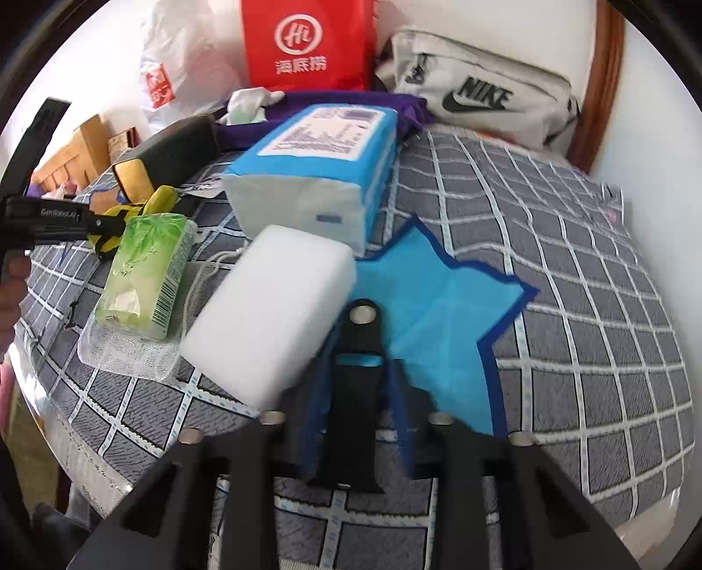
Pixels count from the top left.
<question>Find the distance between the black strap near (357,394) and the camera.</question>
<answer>Roughly 108 mm from the viewpoint.</answer>
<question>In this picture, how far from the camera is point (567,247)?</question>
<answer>The camera is 180 mm from point (567,247).</answer>
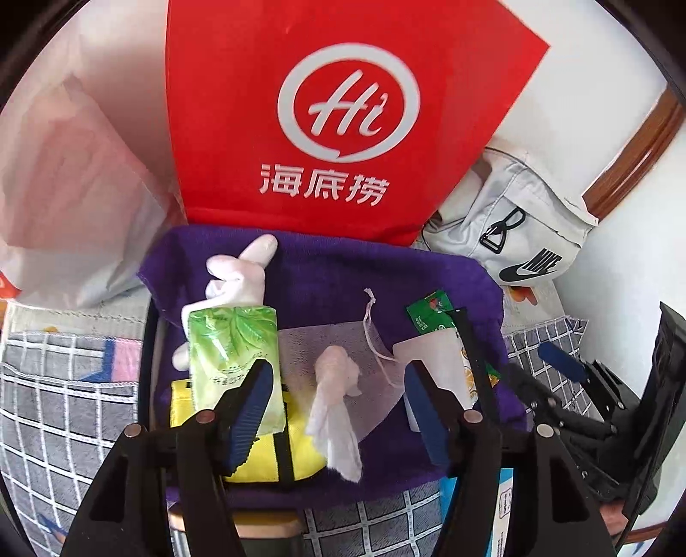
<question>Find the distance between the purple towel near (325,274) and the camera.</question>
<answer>Roughly 244 mm from the viewpoint.</answer>
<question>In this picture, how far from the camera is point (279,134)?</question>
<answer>The camera is 138 mm from point (279,134).</answer>
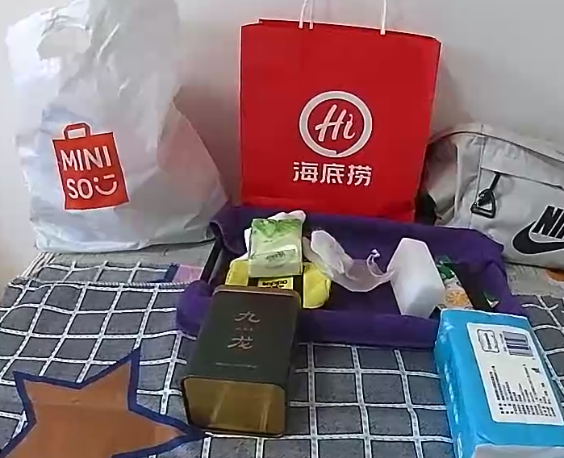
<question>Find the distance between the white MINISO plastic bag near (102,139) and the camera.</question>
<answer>Roughly 509 mm from the viewpoint.</answer>
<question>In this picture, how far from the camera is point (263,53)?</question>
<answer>The camera is 557 mm from point (263,53).</answer>
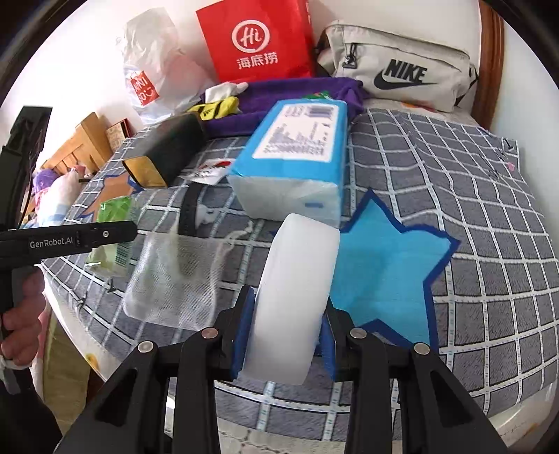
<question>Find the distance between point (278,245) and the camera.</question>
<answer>Roughly 108 mm from the viewpoint.</answer>
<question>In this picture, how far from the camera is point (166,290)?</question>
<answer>The camera is 173 mm from point (166,290).</answer>
